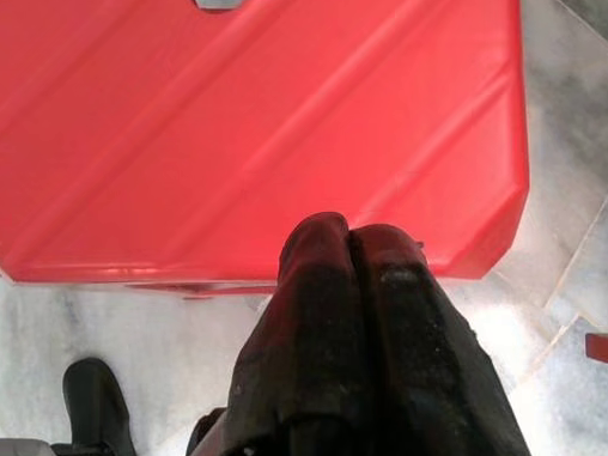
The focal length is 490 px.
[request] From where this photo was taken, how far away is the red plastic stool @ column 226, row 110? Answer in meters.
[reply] It's roughly 0.218 meters from the lens.
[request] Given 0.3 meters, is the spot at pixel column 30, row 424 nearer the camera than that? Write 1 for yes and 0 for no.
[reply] 0
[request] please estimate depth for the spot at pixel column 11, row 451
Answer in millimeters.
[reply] 453 millimeters.
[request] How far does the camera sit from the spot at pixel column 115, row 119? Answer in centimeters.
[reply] Estimated at 22.2 centimeters.
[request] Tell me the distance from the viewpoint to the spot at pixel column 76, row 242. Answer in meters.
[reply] Looks like 0.219 meters.
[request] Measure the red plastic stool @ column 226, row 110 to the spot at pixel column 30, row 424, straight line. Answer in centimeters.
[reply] 62.5 centimeters
